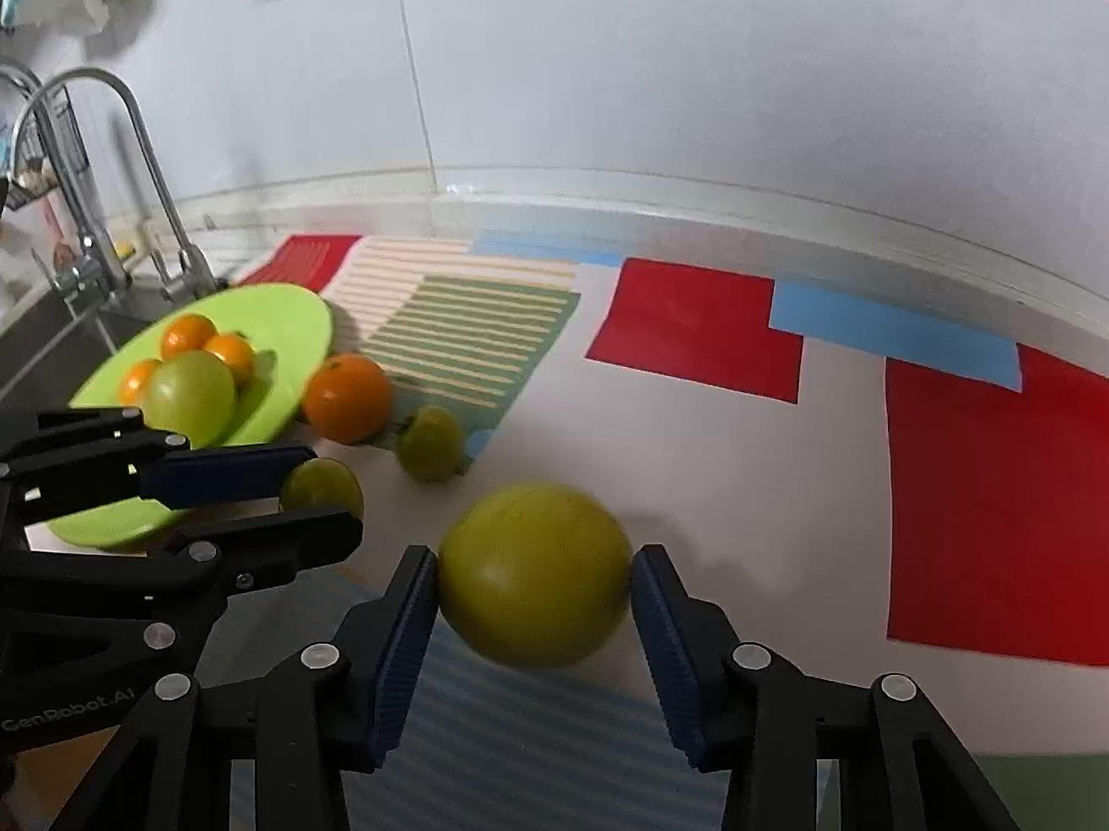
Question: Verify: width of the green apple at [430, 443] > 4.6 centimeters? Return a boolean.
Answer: false

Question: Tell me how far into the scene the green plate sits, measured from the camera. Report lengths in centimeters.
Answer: 29.2 centimeters

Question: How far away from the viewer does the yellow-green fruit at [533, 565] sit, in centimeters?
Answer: 10.8 centimeters

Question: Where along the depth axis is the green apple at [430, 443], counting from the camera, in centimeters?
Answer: 19.6 centimeters

